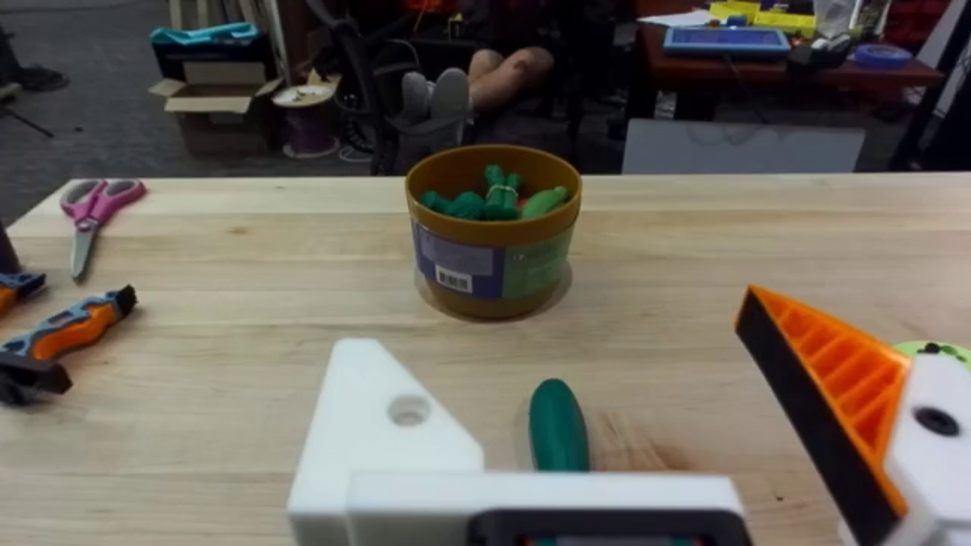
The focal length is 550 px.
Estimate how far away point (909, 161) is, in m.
2.357
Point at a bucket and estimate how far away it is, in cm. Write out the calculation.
Location: (490, 263)
Edges: (413, 232), (571, 232)
Size in the image = 571 - 413 = 158 px
Real size ~ 12.1 cm
Distance = focal length * real size / size in the image = 550 * 12.1 / 158 = 42.1 cm
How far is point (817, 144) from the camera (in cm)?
148.8
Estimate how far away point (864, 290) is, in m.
0.480
